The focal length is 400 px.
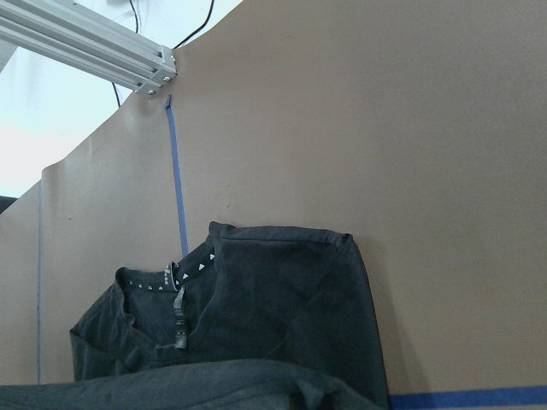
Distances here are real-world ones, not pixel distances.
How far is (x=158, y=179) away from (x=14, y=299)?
0.48 meters

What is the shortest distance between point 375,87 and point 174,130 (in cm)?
26.0

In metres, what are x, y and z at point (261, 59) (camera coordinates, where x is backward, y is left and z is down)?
(-0.397, 0.013, -0.145)

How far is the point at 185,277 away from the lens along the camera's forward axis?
421mm

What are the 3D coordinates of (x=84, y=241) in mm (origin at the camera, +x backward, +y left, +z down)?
(-589, 284, 56)

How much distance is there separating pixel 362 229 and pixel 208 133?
0.712 ft

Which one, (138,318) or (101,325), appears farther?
(101,325)

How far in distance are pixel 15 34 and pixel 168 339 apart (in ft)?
1.11

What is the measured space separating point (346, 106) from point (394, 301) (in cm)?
15.9

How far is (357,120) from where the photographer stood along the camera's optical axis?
318mm

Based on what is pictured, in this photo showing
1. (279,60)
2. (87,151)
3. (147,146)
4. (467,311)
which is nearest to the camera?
(467,311)

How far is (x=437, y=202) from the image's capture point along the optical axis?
0.27 metres

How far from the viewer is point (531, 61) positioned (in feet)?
0.80

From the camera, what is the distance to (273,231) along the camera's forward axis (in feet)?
1.14

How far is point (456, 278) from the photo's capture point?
0.25m

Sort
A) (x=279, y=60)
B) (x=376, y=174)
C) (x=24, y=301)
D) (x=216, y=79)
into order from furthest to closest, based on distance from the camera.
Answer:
(x=24, y=301), (x=216, y=79), (x=279, y=60), (x=376, y=174)

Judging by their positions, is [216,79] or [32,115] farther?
[32,115]

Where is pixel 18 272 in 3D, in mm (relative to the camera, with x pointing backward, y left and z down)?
(-747, 486, 130)

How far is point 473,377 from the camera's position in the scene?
0.788 feet

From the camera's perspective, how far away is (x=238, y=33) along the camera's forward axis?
0.42 m

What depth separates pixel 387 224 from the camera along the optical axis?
0.948 feet

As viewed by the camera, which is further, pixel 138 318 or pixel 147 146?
pixel 147 146

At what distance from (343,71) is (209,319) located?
10.31 inches
